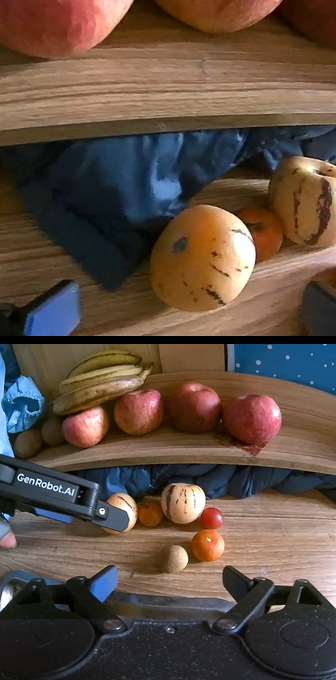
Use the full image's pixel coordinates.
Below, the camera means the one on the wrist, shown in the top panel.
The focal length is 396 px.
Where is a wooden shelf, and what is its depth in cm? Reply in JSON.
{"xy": [134, 87], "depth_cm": 14.7}
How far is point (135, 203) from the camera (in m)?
0.164
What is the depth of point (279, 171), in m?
0.203
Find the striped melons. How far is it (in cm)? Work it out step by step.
Position in the image: (201, 257)
Opposite edges: (178, 309), (227, 211)
Span in the image = √((227 − 178)² + (309 − 211)²) = 110 px
Physical span ≈ 4.6 cm
Depth = focal length × physical span ÷ span in the image = 396 × 4.6 ÷ 110 = 16.6 cm
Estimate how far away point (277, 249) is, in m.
0.197
